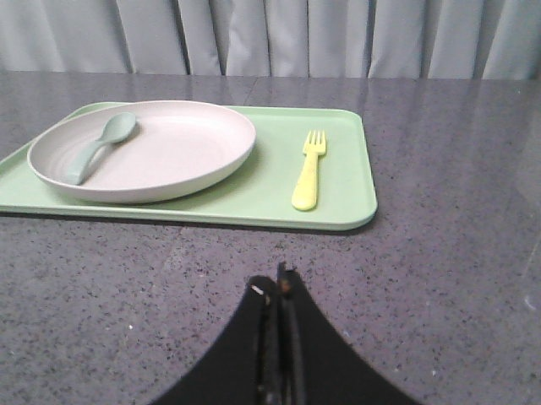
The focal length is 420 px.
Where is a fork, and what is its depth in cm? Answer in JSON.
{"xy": [305, 194], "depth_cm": 38.2}
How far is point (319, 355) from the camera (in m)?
0.074
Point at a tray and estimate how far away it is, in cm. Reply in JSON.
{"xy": [252, 197], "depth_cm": 38.7}
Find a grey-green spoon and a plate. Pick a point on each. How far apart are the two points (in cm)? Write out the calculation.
Grey-green spoon: pixel (119, 126), depth ≈ 49.9 cm
Plate: pixel (184, 145), depth ≈ 48.5 cm
Offset across the image ≈ 8.3 cm
Depth offset = 49.9 - 48.5 = 1.4 cm
Distance = √(offset across the image² + depth offset²) = √(8.3² + 1.4²) = 8.4 cm
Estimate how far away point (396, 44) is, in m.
0.687
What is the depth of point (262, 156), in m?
0.461
